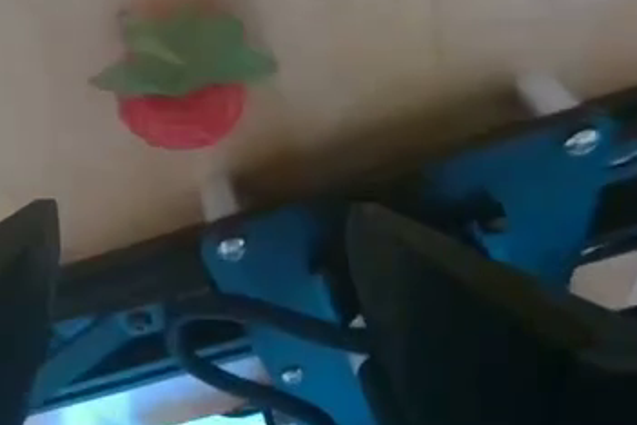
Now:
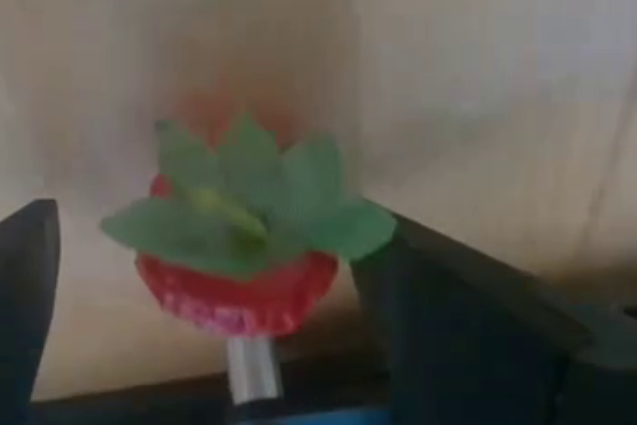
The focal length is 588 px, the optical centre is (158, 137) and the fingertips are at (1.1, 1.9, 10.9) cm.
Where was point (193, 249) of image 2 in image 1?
[148, 83]
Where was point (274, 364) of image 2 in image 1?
[233, 189]
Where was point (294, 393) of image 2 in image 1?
[249, 209]
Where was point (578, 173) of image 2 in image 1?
[417, 26]
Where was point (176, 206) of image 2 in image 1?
[139, 65]
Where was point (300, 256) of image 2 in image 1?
[218, 84]
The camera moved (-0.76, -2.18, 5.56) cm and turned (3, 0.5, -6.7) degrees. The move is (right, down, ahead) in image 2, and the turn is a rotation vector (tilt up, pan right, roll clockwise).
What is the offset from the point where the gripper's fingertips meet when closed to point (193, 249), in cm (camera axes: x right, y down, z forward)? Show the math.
Match in image 1: (148, 83)
Lens distortion: small
Corrected for the turn = (148, 83) rotated by (-3, -0.5, 6.7) degrees = (147, 113)
Shift in y = 113 - 249 = -136 px
Pixels from centre = 113 - 137 = -24 px
Depth = (focal length · move down - pixels from centre · move ahead) / shift = (588 · (-2.18) - (-24) · 5.56) / (-136) = (-1281.84 - (-133.44)) / (-136) = -1148.4 / (-136) = 8.4 cm
Right of the camera = (x - centre x) · depth / focal length = (193 - 158) · 8.4 / 588 = 0.5 cm
Down from the camera = (y - centre y) · depth / focal length = (249 - 137) · 8.4 / 588 = 1.6 cm
Offset = (right, down, depth) - fingertips = (0.5, 1.6, 8.4) - (1.1, 1.9, 10.9) = (-0.6, -0.3, -2.5) cm
Between the fingers? maybe
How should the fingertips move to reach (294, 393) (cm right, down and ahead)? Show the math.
Match in image 1: (249, 209)
Lens distortion: small
Corrected for the turn = (249, 209) rotated by (-3, -0.5, 6.7) degrees = (234, 250)
Shift in y = 250 - 393 = -143 px
Pixels from centre = 250 - 137 = 113 px
Depth = (focal length · move down - pixels from centre · move ahead) / shift = (588 · (-2.18) - 113 · 5.56) / (-143) = (-1281.84 - 628.28) / (-143) = -1910.12 / (-143) = 13.4 cm
Right of the camera = (x - centre x) · depth / focal length = (294 - 158) · 13.4 / 588 = 3.1 cm
Down from the camera = (y - centre y) · depth / focal length = (393 - 137) · 13.4 / 588 = 5.8 cm
Offset = (right, down, depth) - fingertips = (3.1, 5.8, 13.4) - (1.1, 1.9, 10.9) = (2.0, 3.9, 2.5) cm
Between the fingers? no
